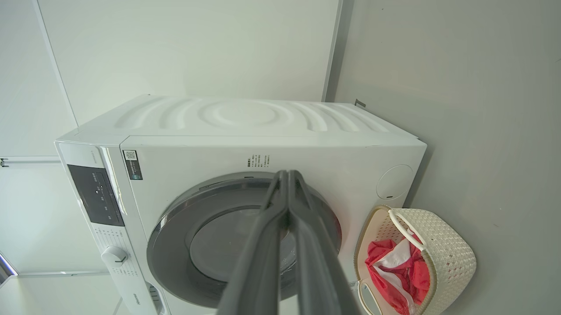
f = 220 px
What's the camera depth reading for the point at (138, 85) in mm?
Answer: Approx. 881 millimetres.
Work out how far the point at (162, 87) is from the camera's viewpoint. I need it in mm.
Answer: Approx. 903 millimetres.
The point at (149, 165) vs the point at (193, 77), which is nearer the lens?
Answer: The point at (149, 165).
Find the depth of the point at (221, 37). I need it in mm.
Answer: Approx. 850 millimetres.
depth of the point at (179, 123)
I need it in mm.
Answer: Approx. 515 millimetres.
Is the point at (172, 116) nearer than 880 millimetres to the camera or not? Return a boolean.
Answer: True
